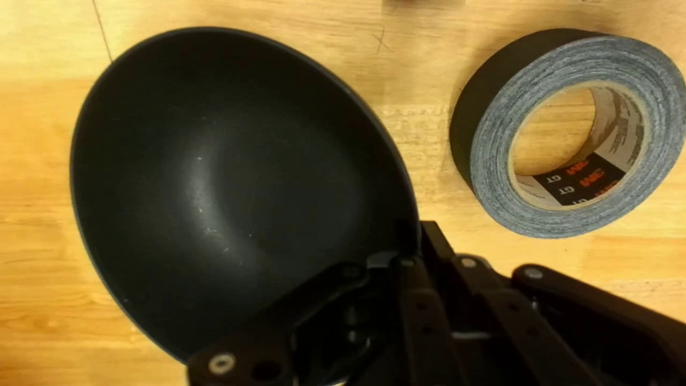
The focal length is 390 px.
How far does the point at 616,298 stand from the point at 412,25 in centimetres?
19.6

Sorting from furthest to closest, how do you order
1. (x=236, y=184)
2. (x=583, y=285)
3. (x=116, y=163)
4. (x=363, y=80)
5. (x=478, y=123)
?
(x=363, y=80), (x=478, y=123), (x=236, y=184), (x=116, y=163), (x=583, y=285)

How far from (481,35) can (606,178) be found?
0.124 meters

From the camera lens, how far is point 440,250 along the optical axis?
14.0 centimetres

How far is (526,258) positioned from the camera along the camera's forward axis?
0.333m

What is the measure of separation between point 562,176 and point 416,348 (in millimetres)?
252

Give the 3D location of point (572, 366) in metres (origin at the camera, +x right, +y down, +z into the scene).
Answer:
(0.043, 0.033, 0.075)

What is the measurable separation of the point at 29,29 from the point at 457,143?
28.1 cm

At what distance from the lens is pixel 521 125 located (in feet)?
0.754

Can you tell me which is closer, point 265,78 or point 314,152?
point 265,78

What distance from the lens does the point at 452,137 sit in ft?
0.894

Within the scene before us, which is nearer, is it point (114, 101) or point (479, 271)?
point (479, 271)

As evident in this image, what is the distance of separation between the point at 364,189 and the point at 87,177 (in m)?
0.121

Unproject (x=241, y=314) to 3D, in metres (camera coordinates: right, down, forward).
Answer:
(-0.054, 0.062, 0.204)

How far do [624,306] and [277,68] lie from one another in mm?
130

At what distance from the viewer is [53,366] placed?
15.19 inches

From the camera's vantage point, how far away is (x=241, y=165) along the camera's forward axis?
19.6cm

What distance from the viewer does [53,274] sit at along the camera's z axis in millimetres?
334

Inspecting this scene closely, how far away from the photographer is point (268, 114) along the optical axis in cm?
17.8

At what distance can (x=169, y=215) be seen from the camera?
0.197 meters

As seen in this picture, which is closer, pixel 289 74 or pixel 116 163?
pixel 289 74

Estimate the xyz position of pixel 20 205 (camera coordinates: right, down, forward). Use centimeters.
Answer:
(-24.9, 0.7, 30.2)

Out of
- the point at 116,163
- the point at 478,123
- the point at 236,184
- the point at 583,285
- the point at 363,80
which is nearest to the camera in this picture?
the point at 583,285
